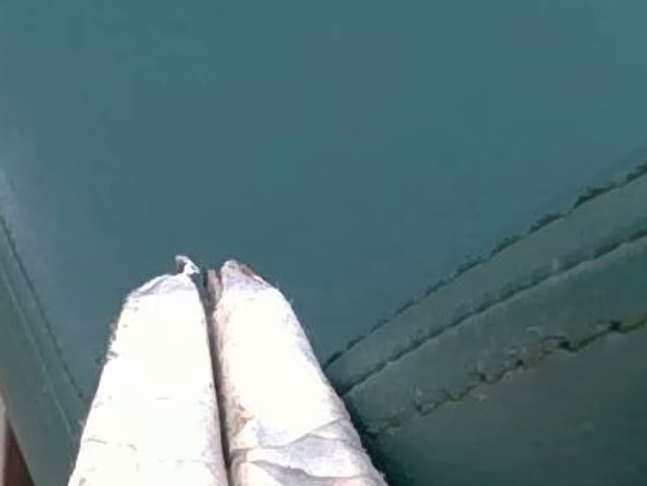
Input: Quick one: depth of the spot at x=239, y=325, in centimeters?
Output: 12 cm
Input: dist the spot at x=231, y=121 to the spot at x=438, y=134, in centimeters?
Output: 6 cm
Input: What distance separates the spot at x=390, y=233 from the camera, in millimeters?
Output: 278 mm
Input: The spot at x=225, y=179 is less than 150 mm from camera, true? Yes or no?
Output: No
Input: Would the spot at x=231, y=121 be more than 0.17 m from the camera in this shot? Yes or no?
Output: Yes
